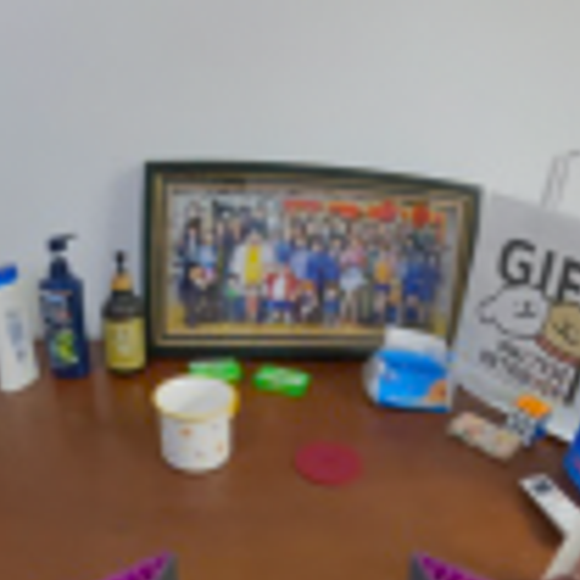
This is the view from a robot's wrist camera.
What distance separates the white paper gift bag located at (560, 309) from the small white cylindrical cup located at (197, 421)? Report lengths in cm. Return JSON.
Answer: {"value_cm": 54.4}
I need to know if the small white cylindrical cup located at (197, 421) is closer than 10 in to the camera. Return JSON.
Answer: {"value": false}
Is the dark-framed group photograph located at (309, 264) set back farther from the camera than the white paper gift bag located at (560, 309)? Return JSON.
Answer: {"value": true}
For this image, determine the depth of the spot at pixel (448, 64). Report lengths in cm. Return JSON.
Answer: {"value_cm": 82.5}
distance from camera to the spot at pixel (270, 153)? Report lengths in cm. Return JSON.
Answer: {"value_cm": 85.1}
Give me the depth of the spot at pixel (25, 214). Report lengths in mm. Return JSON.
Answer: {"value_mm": 826}
